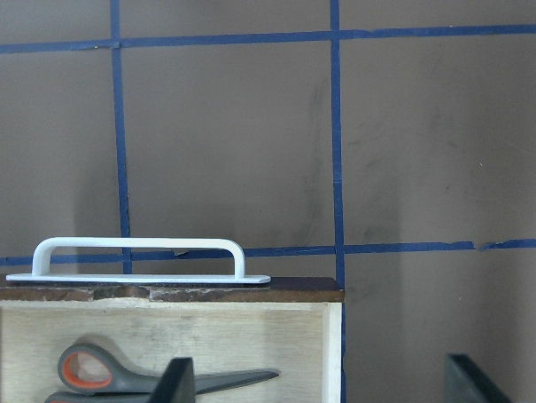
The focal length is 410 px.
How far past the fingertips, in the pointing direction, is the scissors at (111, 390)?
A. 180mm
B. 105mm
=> A
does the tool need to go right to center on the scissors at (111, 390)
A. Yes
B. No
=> B
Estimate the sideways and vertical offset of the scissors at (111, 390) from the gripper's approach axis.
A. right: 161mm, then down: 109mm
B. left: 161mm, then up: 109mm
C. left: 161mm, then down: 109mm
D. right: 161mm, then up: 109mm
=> C
